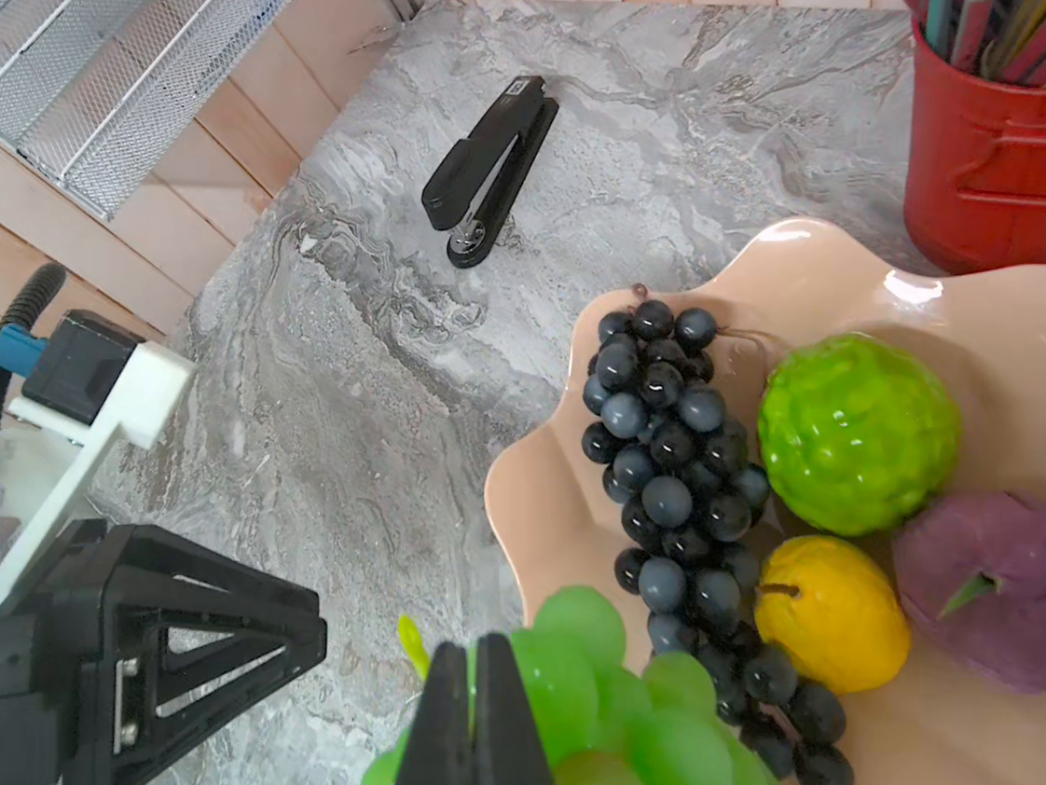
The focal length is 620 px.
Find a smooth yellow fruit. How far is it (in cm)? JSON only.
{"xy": [832, 615], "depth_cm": 21.5}
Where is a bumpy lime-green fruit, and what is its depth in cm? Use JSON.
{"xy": [859, 435], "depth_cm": 21.8}
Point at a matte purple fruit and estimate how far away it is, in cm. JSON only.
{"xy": [1009, 605], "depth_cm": 18.8}
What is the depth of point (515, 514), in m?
0.286
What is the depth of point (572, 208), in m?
0.444
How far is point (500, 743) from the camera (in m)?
0.071
